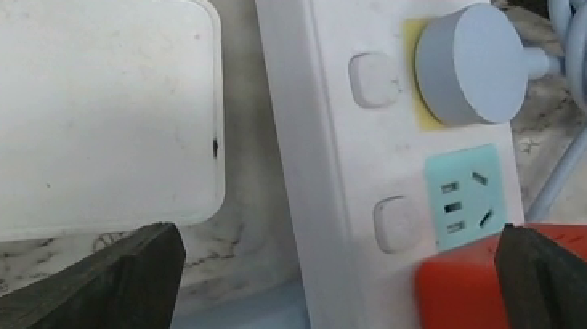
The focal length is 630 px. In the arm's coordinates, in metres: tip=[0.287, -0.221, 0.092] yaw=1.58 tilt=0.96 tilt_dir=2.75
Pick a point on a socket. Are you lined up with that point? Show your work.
Socket: at (313, 90)
Going straight down, the gripper lands at: (235, 214)
Error right in the image ≈ 0.005 m
Error up in the image ≈ 0.038 m
Image right, in the arm's axes = (cos(yaw), sin(yaw)) = (cos(1.58), sin(1.58)) = (-0.009, 1.000)
Image up, in the arm's axes = (-sin(yaw), cos(yaw)) = (-1.000, -0.009)
Move = error right × image right + error up × image up = 0.005 × (-0.009, 1.000) + 0.038 × (-1.000, -0.009) = (-0.038, 0.005) m
Goal = tip + move = (0.287, -0.221) + (-0.038, 0.005) = (0.249, -0.216) m
Distance to move = √((-0.038)² + 0.005²) = 0.038 m
Lined up (within 0.02 m)? 0.038 ≥ 0.02, so no
